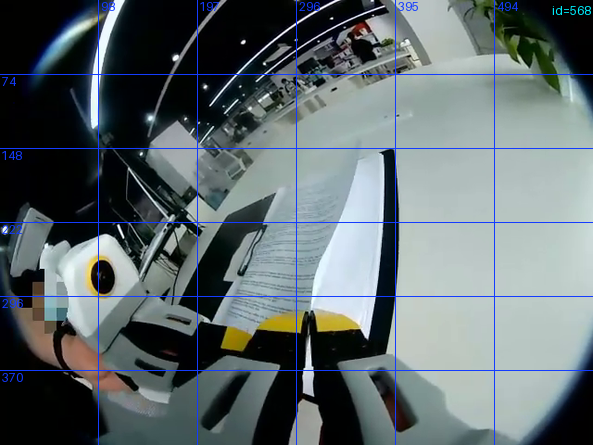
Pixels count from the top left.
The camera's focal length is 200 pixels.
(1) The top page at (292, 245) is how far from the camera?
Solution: 241 mm
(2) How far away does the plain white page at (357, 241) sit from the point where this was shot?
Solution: 182 mm
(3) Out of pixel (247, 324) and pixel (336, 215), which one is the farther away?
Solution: pixel (336, 215)
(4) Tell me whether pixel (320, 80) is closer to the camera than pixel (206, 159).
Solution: no
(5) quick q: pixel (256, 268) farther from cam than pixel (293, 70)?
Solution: no
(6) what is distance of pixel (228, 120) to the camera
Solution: 4517 mm
